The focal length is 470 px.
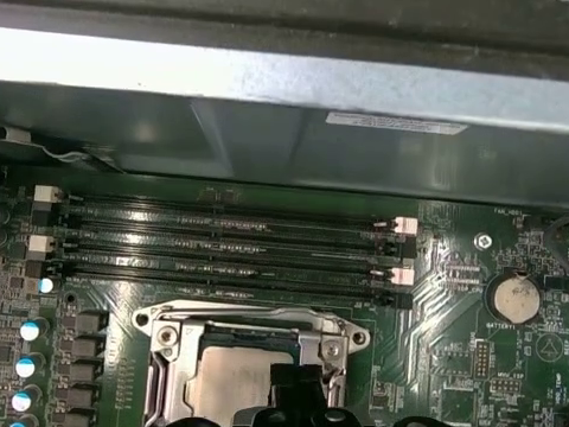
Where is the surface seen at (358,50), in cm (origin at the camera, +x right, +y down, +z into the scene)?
(0.9, -2.1, 6.0)

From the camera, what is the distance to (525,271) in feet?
0.674

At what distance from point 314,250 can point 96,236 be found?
3.71 inches

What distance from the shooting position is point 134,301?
7.91 inches

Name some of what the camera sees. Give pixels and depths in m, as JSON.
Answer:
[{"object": "cpu cover", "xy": [247, 330], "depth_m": 0.200}]

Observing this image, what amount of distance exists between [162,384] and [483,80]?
0.178 meters

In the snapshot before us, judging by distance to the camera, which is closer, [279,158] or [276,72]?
[276,72]

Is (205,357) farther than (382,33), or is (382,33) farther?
(205,357)

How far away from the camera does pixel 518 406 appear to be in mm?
208

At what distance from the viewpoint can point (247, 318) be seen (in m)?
0.202

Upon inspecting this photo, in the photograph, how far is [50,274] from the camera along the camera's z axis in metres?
0.189

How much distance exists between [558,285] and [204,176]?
0.533 feet

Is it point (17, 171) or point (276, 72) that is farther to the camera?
point (17, 171)

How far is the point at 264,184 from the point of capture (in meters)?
0.199

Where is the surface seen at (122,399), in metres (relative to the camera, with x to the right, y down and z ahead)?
(-0.069, 0.079, 0.198)

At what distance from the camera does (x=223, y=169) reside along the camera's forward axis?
18.1cm

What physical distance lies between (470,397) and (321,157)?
0.132 m

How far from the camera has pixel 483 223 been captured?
0.212 metres
